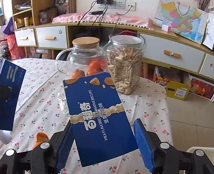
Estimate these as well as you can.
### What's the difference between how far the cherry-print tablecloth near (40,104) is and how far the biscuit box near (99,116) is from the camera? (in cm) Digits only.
20.5

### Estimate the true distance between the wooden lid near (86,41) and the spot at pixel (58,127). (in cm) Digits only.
25.2

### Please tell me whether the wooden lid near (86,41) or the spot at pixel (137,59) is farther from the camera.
wooden lid near (86,41)

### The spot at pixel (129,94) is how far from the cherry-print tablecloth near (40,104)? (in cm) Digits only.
25.7

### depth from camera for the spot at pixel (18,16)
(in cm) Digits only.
95.9

